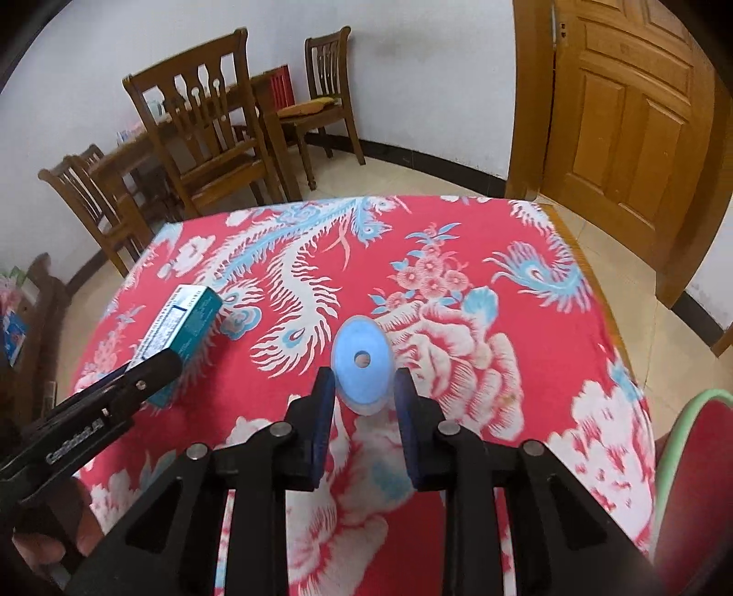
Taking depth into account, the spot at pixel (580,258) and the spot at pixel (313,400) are twenty-six centimetres apart.
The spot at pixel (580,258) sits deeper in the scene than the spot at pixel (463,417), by six centimetres.
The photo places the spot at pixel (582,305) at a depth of eighteen centimetres.
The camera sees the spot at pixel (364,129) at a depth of one hundred fifty-five centimetres.
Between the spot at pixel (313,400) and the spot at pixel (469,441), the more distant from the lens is the spot at pixel (313,400).
